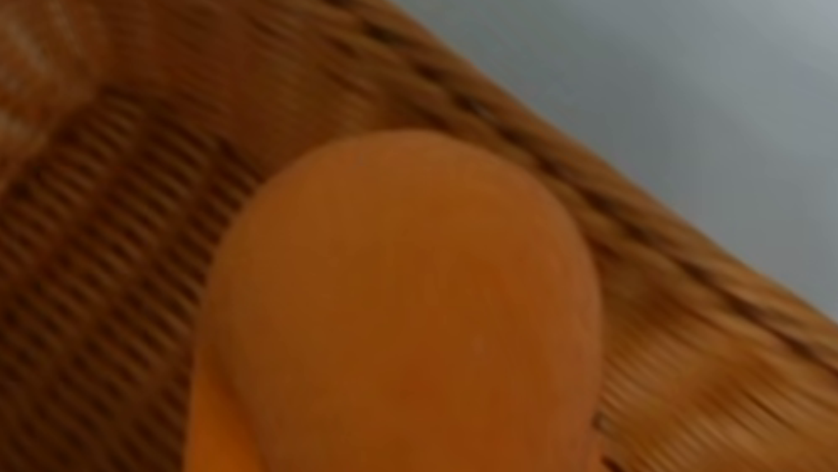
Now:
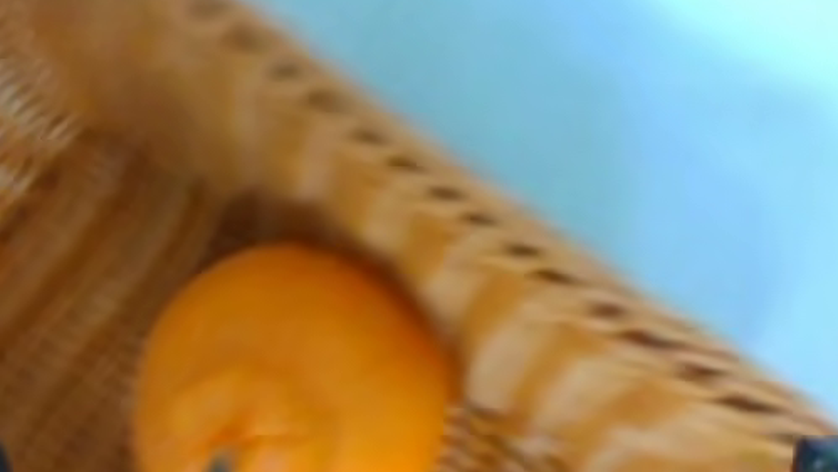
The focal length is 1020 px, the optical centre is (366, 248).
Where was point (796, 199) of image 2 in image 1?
[827, 180]
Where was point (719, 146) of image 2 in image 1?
[749, 124]
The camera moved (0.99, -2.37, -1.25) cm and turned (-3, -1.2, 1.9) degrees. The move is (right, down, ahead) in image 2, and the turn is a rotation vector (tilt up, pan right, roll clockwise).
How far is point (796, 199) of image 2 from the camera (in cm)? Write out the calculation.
Same point in image 1: (827, 180)
Lens distortion: small
With the camera's turn undone = (827, 180) rotated by (3, 1.2, -1.9) degrees = (852, 109)
Parallax in y = 109 - 199 = -90 px
Pixels from centre = 109 - 248 = -139 px
Depth = (focal length * move down - pixels from centre * move ahead) / parallax = (1020 * (-2.37) - (-139) * (-1.25)) / (-90) = (-2417.4 - 173.75) / (-90) = -2591.15 / (-90) = 28.8 cm
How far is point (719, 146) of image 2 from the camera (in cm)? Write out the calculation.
Same point in image 1: (749, 124)
Lens distortion: small
With the camera's turn undone = (749, 124) rotated by (3, 1.2, -1.9) degrees = (772, 55)
Parallax in y = 55 - 146 = -91 px
Pixels from centre = 55 - 248 = -193 px
Depth = (focal length * move down - pixels from centre * move ahead) / parallax = (1020 * (-2.37) - (-193) * (-1.25)) / (-91) = (-2417.4 - 241.25) / (-91) = -2658.65 / (-91) = 29.2 cm
